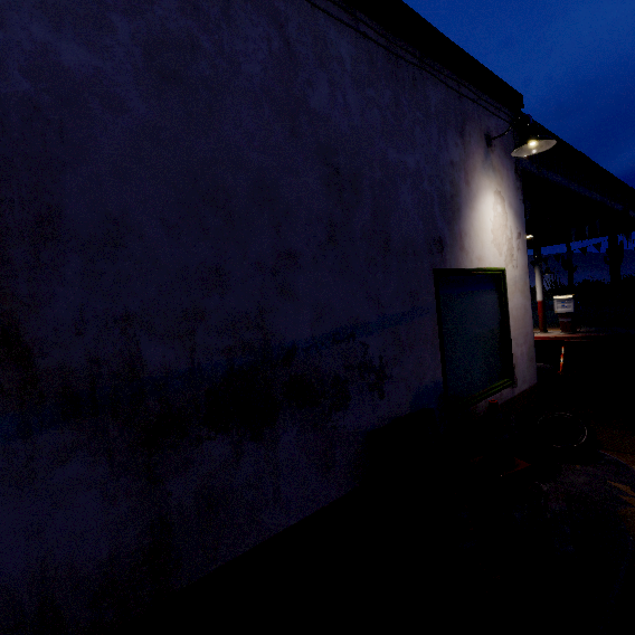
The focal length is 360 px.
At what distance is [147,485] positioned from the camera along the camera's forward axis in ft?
6.15

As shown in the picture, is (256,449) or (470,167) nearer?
(256,449)

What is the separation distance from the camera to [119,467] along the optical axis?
1.80 metres

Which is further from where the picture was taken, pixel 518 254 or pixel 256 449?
pixel 518 254

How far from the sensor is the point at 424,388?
3.56 metres

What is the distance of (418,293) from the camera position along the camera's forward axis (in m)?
3.56

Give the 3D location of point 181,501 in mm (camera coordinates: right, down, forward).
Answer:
(-761, 1032, 1988)

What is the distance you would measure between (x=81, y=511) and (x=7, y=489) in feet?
1.07

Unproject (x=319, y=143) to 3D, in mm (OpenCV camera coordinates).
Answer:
(14, -1344, 2777)

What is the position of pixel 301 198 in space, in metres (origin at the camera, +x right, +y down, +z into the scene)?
(-0.12, -0.88, 2.64)

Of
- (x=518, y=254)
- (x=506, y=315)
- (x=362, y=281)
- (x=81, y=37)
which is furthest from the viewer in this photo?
(x=518, y=254)

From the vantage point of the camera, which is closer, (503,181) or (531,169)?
(503,181)

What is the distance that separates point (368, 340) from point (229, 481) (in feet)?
5.04

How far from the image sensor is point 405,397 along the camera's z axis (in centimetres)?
335

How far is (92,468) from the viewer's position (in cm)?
172

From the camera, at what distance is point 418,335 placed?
353 centimetres

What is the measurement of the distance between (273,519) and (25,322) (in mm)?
1843

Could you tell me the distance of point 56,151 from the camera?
5.52 ft

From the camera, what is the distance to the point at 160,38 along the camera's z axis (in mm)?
2021

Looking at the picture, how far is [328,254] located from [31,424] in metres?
2.06

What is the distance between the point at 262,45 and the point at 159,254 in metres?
1.68

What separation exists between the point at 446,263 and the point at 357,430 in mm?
2116

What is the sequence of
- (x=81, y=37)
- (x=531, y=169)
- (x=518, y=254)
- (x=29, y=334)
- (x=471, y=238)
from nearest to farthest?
(x=29, y=334), (x=81, y=37), (x=471, y=238), (x=518, y=254), (x=531, y=169)
